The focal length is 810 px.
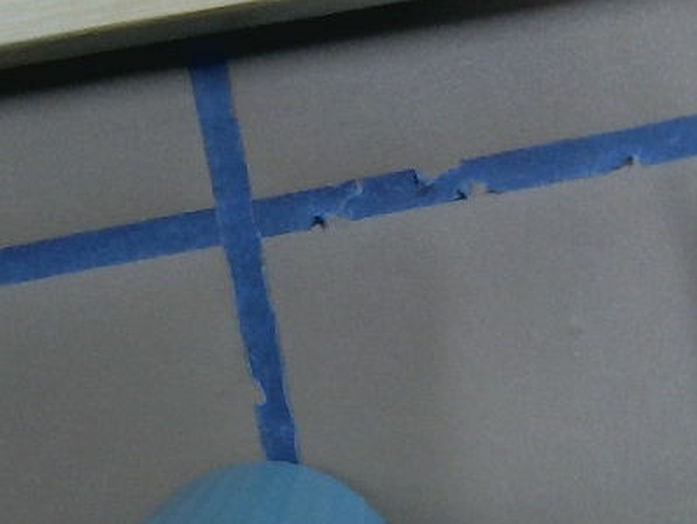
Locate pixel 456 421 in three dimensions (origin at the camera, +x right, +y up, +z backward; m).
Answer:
(0.028, -0.041, -0.205)

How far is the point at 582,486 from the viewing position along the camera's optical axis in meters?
0.20

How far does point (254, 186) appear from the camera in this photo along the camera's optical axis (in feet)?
0.68

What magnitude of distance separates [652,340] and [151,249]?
129 millimetres

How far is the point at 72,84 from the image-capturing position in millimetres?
212

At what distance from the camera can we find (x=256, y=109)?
0.21m

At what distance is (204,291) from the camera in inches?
8.28

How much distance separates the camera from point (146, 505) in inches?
8.41

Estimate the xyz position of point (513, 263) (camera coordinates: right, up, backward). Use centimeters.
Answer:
(4.1, -0.1, -20.2)

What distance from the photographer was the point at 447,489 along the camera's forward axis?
205 mm

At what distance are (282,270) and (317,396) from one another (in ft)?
0.11

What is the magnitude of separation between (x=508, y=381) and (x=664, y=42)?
0.09m

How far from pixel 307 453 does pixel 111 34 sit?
0.11 m

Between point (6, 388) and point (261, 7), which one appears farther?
point (6, 388)

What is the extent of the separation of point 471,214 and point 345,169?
34mm

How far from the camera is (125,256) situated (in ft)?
0.70

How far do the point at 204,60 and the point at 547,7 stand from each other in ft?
0.28

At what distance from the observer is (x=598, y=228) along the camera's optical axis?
20.0 centimetres

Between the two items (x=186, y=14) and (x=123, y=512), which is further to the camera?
(x=123, y=512)

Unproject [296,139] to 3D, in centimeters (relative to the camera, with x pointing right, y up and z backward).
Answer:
(-1.3, 3.1, -20.7)
